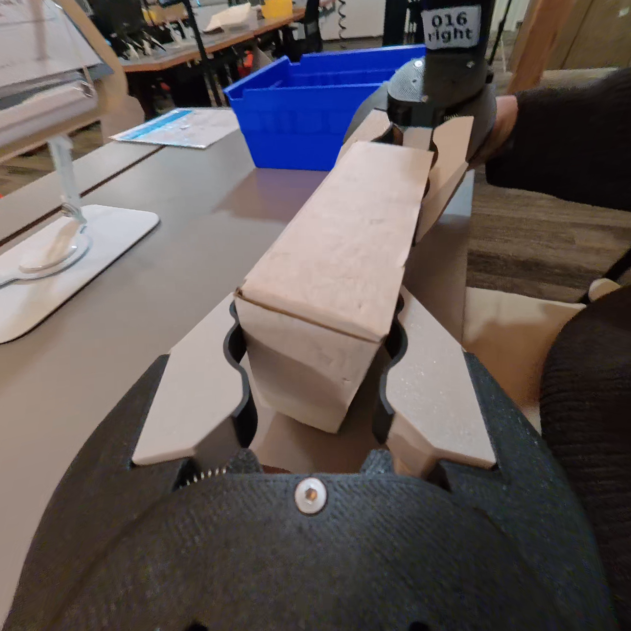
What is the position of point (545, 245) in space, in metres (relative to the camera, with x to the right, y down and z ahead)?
(1.114, -0.342, 1.283)

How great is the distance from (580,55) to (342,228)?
186.23 inches

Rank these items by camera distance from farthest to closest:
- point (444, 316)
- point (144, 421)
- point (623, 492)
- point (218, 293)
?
point (218, 293)
point (444, 316)
point (623, 492)
point (144, 421)

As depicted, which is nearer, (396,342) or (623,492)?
(396,342)

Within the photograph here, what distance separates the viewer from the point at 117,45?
2.009 m

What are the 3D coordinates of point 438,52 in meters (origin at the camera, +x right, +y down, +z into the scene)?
(0.099, -0.212, 0.213)

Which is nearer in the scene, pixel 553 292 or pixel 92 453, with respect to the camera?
pixel 92 453

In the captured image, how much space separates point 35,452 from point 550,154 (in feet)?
1.633

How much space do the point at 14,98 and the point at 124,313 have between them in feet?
0.615

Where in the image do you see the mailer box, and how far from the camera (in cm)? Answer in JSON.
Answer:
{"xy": [341, 232], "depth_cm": 11.2}

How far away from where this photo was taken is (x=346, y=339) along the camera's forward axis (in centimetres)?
8.9

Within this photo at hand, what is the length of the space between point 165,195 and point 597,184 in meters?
0.533

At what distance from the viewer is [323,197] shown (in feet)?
0.425

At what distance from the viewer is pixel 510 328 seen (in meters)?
0.284

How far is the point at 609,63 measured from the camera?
2784 mm

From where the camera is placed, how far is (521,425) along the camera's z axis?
0.067 m

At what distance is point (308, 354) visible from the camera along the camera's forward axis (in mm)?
102

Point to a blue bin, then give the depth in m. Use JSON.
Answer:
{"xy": [307, 112], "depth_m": 0.344}

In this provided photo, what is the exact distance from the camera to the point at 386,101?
219mm
